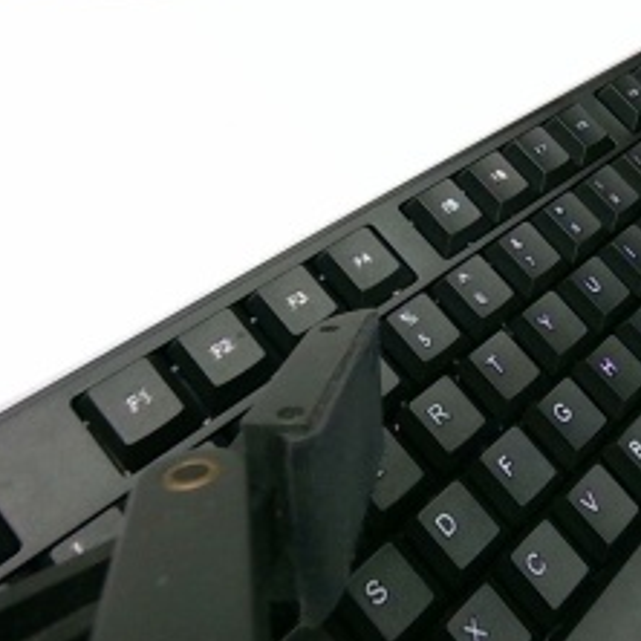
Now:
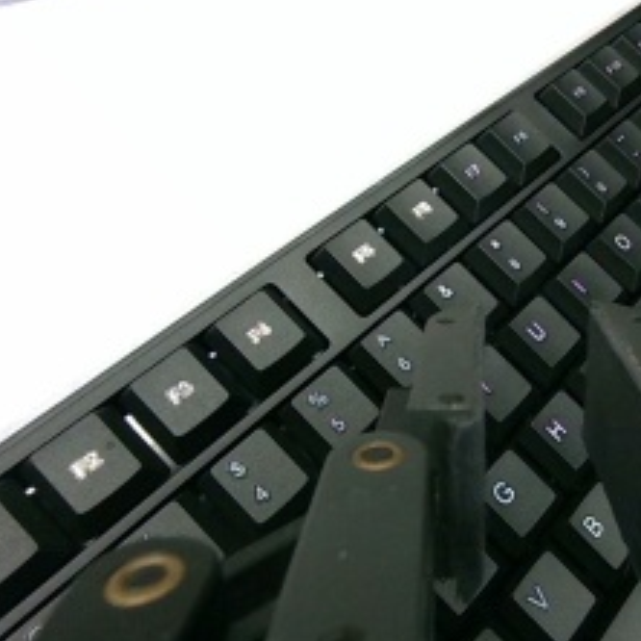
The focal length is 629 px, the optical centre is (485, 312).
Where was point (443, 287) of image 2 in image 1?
[514, 240]
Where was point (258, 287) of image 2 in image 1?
[359, 225]
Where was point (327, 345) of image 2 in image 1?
[415, 279]
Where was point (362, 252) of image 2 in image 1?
[448, 205]
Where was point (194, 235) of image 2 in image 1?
[297, 188]
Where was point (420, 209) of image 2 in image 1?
[496, 175]
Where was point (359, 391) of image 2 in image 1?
[445, 317]
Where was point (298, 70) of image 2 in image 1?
[387, 61]
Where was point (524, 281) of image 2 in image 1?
[582, 243]
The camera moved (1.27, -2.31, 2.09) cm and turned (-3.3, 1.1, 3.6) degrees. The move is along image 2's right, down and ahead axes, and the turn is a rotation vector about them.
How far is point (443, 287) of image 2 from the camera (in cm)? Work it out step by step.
Same point in image 1: (514, 240)
Lens distortion: small
Corrected for the turn = (514, 240) rotated by (3.3, -1.1, -3.6) degrees = (496, 202)
Parallax in y = 202 - 287 = -85 px
Pixels from centre = 202 - 312 = -110 px
Depth = (focal length * move down - pixels from centre * move ahead) / parallax = (629 * (-2.31) - (-110) * 2.09) / (-85) = (-1452.99 - (-229.9)) / (-85) = -1223.09 / (-85) = 14.4 cm
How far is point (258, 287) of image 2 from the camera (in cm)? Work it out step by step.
Same point in image 1: (359, 225)
Lens distortion: small
Corrected for the turn = (359, 225) rotated by (3.3, -1.1, -3.6) degrees = (339, 196)
Parallax in y = 196 - 287 = -91 px
Pixels from centre = 196 - 312 = -116 px
Depth = (focal length * move down - pixels from centre * move ahead) / parallax = (629 * (-2.31) - (-116) * 2.09) / (-91) = (-1452.99 - (-242.44)) / (-91) = -1210.55 / (-91) = 13.3 cm
